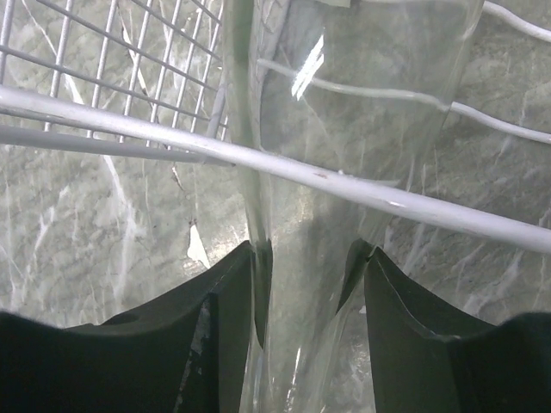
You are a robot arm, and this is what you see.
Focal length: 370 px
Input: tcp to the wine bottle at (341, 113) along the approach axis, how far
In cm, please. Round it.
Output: 6 cm.
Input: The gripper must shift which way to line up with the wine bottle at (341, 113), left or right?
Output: Right.
